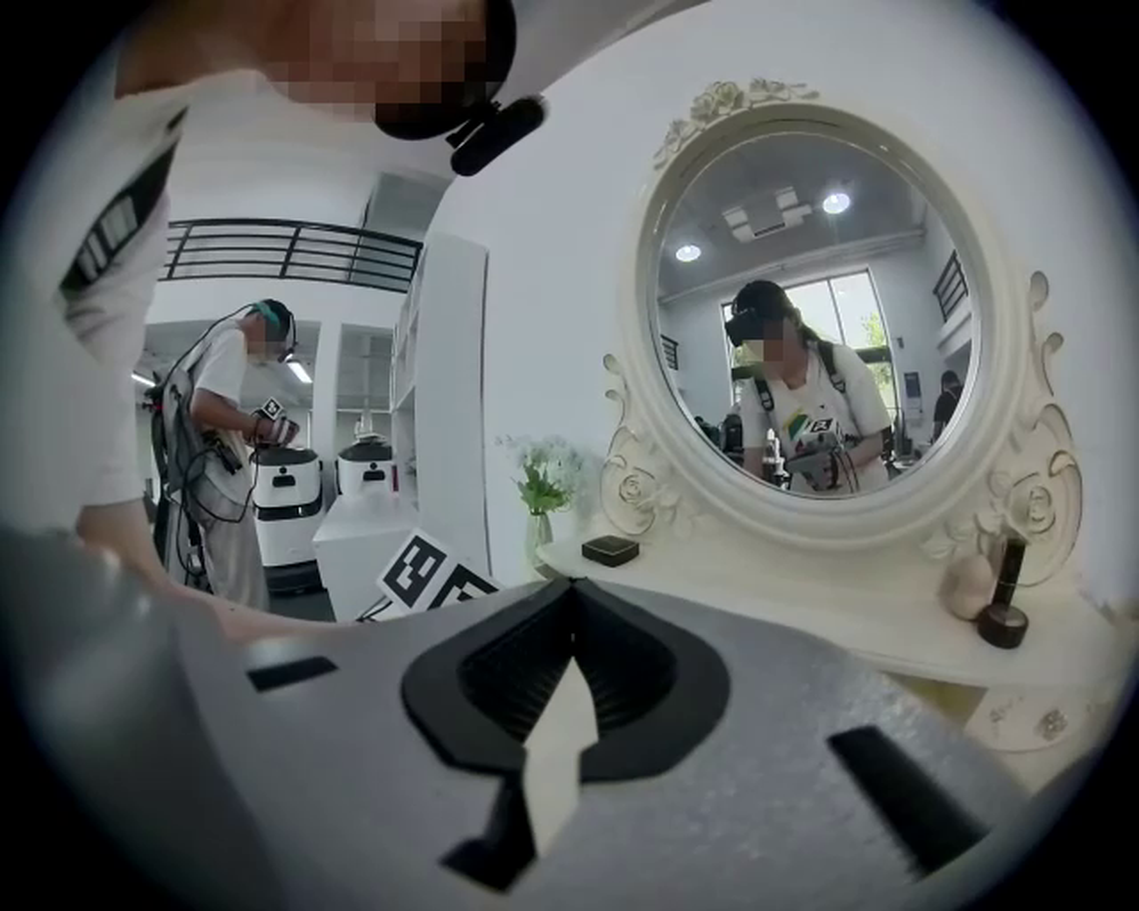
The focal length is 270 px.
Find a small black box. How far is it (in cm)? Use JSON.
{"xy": [611, 552], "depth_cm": 35.4}
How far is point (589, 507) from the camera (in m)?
0.56
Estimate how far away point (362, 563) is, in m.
0.68
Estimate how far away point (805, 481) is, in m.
0.26
